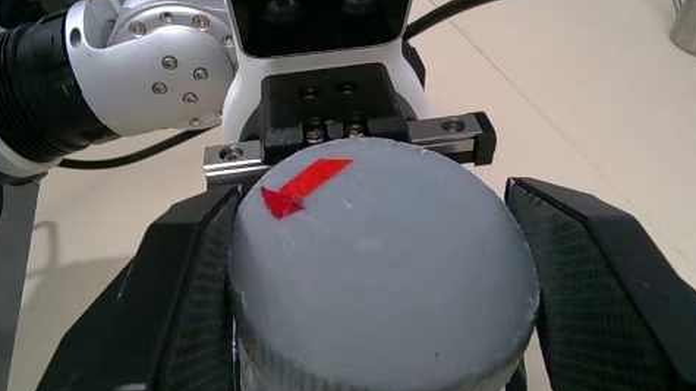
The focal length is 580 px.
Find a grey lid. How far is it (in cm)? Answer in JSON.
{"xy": [386, 300], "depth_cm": 8.0}
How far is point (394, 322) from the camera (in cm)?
7.8
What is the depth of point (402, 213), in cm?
9.0
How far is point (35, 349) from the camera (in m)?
0.309
